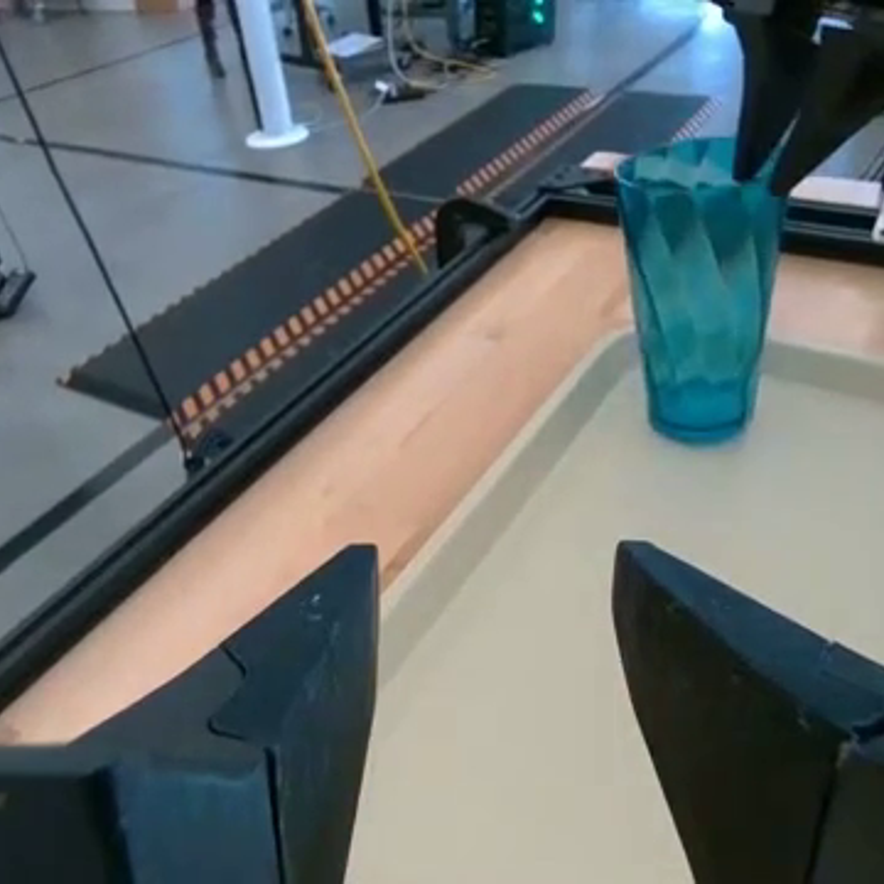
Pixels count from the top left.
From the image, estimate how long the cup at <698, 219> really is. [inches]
6.7 inches.
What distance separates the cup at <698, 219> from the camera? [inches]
15.3 inches.
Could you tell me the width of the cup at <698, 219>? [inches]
2.7 inches.
